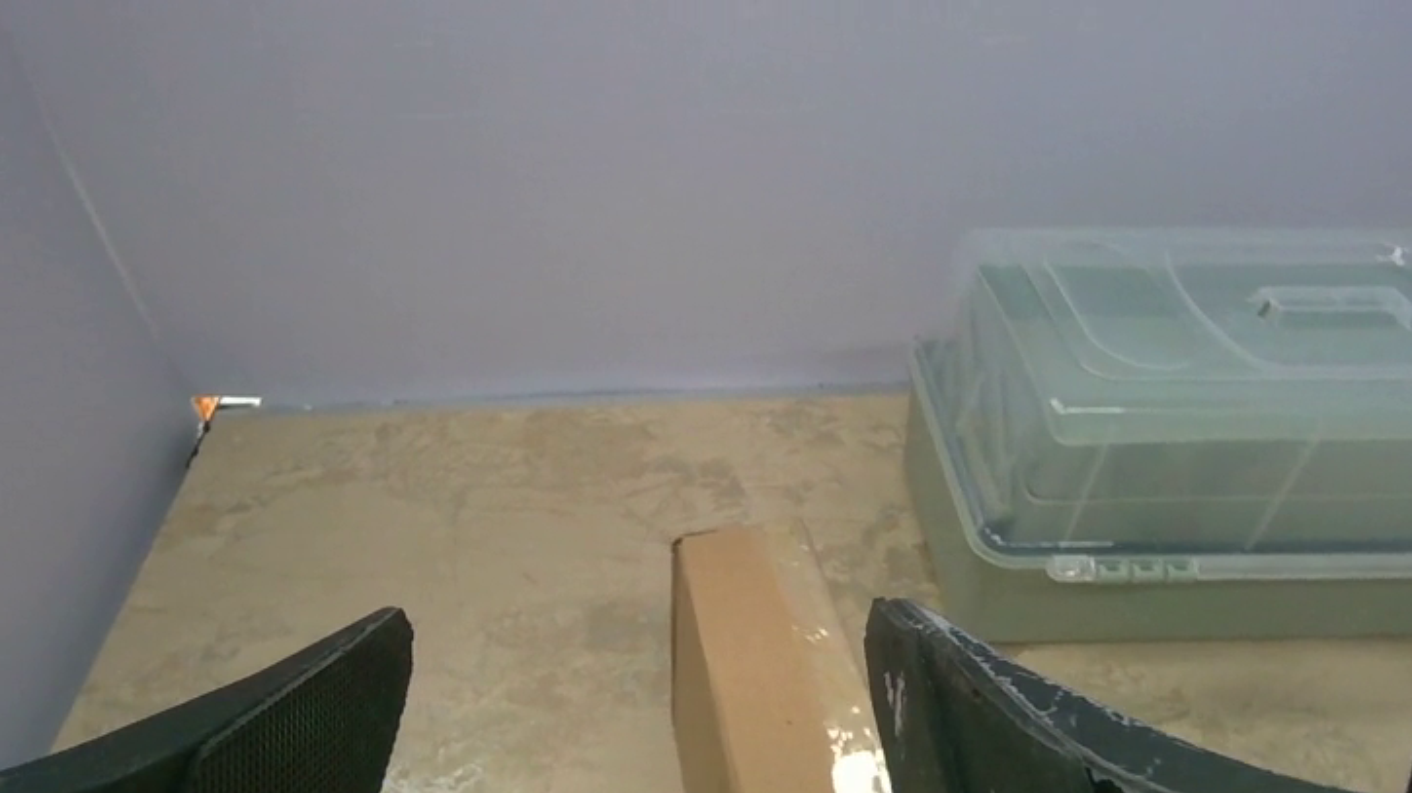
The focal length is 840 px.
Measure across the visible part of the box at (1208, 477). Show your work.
Actual span ≈ 26.1 cm
Edge pixels: (1208, 232), (1208, 636)
Apparent span = 636 - 232 = 404 px
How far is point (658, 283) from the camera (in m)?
0.694
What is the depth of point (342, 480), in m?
0.665
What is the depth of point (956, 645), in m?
0.116
